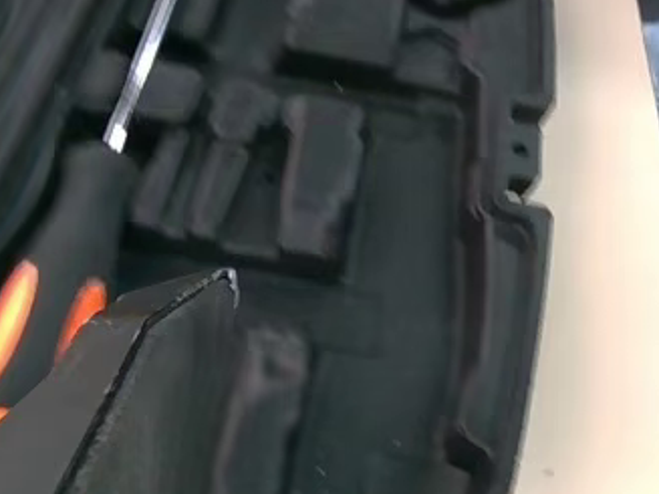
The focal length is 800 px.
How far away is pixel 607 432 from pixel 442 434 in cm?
4.9

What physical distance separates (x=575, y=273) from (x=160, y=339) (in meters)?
0.18

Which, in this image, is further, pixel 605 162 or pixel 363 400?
pixel 605 162

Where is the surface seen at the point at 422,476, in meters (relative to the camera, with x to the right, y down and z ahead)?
(0.022, 0.056, 0.191)

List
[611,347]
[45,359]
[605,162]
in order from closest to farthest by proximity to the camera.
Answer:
[45,359] < [611,347] < [605,162]

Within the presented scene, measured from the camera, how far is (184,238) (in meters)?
0.21

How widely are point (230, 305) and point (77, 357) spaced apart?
3.0cm

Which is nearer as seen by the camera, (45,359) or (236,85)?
(45,359)

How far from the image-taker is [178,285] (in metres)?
0.09

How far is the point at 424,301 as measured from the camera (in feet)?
0.72

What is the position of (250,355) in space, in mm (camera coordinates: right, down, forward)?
(-18, 26, 193)

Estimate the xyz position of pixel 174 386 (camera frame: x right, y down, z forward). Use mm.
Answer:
(-15, 14, 82)

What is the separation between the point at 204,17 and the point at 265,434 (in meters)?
0.14

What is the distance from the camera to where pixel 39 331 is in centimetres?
18.8

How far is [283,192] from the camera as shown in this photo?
0.706ft

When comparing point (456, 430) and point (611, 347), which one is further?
point (611, 347)

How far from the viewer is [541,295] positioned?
0.20 metres

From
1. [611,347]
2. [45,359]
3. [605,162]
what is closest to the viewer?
[45,359]

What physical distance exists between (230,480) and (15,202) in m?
0.09

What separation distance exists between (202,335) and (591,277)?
0.17 meters

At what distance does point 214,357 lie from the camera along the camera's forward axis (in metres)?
0.09

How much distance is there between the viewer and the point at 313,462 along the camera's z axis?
194 mm

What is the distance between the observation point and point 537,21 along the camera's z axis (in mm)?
254
